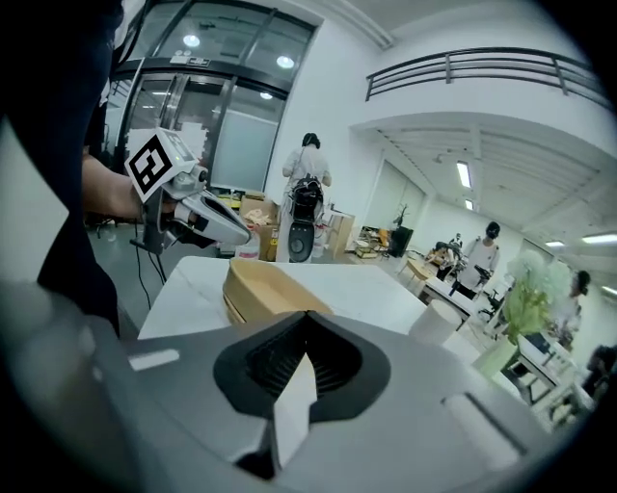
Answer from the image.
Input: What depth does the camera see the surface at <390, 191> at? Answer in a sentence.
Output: Looking through the camera, the surface at <390, 191> is about 369.4 cm away.
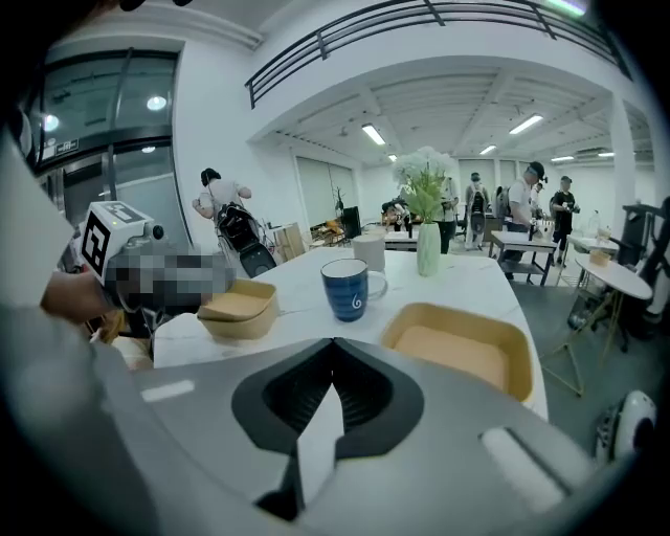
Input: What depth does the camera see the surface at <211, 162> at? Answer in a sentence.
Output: Looking through the camera, the surface at <211, 162> is about 183.3 cm away.
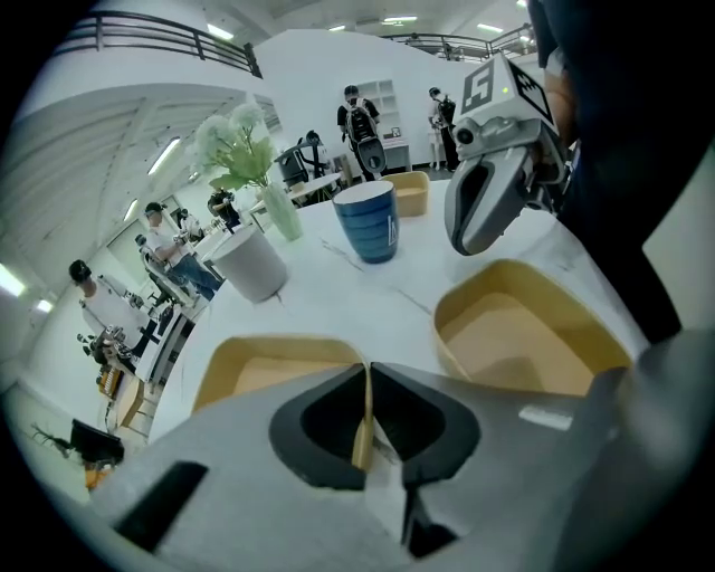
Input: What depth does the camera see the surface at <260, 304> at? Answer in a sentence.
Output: Looking through the camera, the surface at <260, 304> is about 23.7 cm away.
